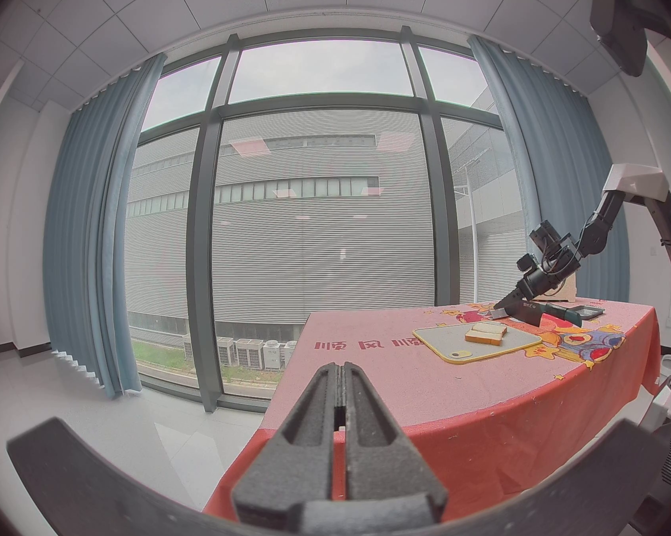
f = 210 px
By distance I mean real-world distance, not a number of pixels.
The distance from pixel (x=243, y=370) to pixel (x=390, y=255) is 1196 mm.
The direct distance between pixel (x=270, y=184) and pixel (x=376, y=282) works out to 881 mm.
Looking through the camera, pixel (x=270, y=184) is about 1184 mm away.
